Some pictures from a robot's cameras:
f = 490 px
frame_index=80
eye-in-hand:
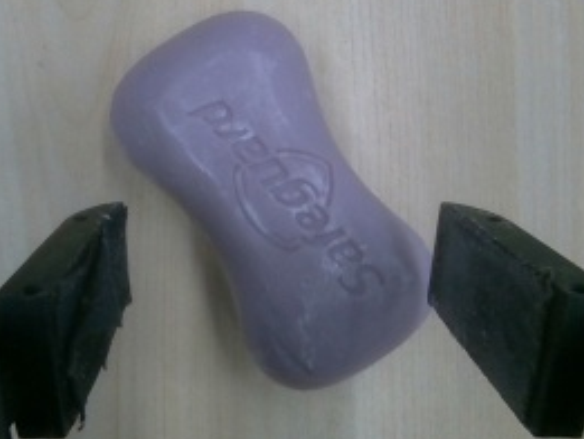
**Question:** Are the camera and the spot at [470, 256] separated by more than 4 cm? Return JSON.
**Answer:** {"answer": true}

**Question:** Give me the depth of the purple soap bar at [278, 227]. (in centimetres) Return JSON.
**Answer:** {"answer_cm": 11.0}

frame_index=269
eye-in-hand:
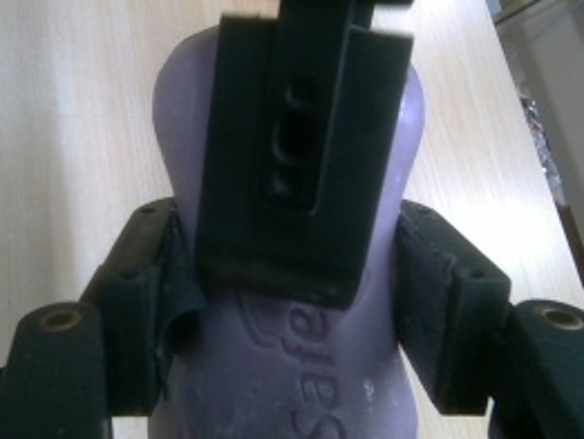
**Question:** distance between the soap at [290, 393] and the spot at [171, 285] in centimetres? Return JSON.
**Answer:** {"answer_cm": 2.5}

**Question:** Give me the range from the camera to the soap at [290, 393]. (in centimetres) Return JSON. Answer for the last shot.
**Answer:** {"answer_cm": 7.6}

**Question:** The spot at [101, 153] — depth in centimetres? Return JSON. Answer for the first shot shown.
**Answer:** {"answer_cm": 14.0}

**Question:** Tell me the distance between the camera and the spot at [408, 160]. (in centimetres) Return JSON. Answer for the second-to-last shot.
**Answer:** {"answer_cm": 15.5}

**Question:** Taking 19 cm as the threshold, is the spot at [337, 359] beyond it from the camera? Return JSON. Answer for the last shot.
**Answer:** {"answer": false}

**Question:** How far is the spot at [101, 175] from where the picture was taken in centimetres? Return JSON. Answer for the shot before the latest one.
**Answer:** {"answer_cm": 14.0}

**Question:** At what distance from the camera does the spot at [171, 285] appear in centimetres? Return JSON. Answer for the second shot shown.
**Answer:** {"answer_cm": 7.7}

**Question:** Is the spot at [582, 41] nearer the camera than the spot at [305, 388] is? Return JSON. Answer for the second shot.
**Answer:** {"answer": false}

